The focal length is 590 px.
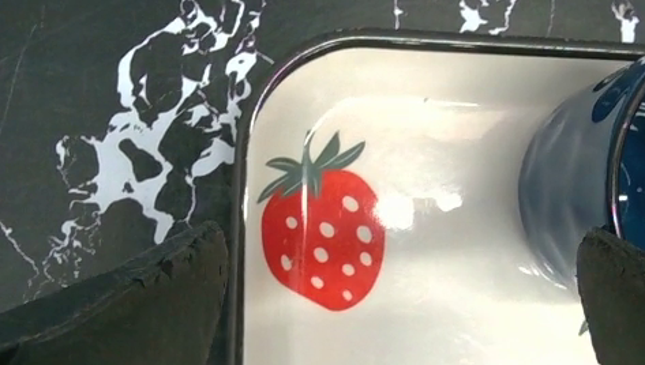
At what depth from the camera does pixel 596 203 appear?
5.28 inches

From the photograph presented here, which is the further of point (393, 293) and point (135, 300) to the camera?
point (393, 293)

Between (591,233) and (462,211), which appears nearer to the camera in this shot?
(591,233)

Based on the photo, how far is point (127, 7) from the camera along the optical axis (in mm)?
225

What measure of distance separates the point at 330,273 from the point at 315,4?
0.329ft

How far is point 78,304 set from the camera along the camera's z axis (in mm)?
98

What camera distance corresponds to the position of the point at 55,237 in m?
0.224

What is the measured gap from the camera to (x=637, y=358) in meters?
0.105

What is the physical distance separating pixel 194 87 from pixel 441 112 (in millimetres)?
91

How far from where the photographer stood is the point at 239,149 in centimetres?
20.6

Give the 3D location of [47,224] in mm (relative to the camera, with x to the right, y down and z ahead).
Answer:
(-96, 15, 225)

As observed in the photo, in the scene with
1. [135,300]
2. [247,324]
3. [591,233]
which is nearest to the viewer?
[135,300]

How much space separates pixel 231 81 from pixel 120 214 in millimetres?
62

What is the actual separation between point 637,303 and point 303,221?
0.429ft

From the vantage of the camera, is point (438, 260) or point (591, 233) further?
point (438, 260)

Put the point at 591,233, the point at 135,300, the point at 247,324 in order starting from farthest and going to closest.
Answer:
the point at 247,324 > the point at 591,233 > the point at 135,300

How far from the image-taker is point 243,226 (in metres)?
0.208

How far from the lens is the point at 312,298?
217mm

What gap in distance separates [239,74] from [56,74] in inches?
2.53

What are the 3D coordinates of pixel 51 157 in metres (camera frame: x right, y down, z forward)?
(-0.095, -0.009, 0.225)

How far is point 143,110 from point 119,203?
34 millimetres

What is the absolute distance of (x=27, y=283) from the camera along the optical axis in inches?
8.83

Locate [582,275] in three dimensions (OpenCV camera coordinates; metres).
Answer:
(0.064, 0.023, 0.138)
